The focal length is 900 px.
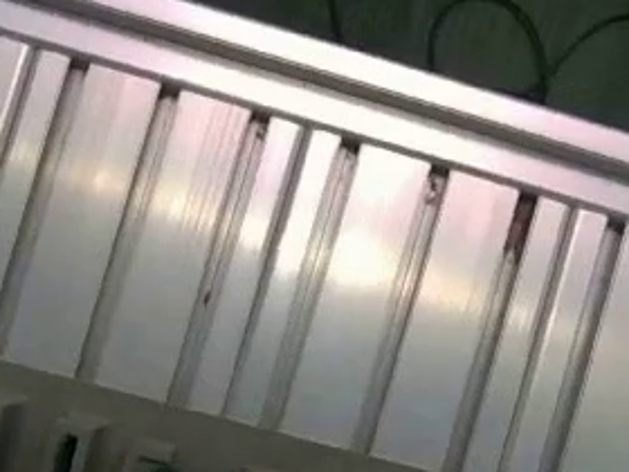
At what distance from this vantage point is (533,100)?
1.262 metres

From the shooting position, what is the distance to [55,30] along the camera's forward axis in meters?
0.386

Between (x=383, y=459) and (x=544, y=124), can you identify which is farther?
(x=544, y=124)

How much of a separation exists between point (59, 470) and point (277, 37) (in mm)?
201

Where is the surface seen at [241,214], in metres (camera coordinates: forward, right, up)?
(0.384, -0.031, 0.008)

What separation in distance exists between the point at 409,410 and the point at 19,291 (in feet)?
0.568

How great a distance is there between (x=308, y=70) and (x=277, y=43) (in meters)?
0.018

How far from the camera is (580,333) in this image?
0.387m

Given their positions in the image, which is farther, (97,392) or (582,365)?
(582,365)

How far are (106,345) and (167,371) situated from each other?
0.091 ft

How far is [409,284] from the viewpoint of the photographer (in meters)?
0.387

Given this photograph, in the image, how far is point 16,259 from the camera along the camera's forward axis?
1.237 feet

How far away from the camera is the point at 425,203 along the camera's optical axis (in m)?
0.395

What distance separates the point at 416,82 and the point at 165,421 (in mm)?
178

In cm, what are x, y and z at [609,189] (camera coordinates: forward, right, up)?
(39.1, 12.7, 1.9)

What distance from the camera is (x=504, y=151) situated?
39.1cm

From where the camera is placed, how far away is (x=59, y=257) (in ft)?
1.229

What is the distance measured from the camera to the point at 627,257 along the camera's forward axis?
15.29 inches

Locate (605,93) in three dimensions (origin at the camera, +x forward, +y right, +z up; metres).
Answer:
(1.271, 0.404, 0.196)

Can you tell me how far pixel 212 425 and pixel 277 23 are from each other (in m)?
0.970
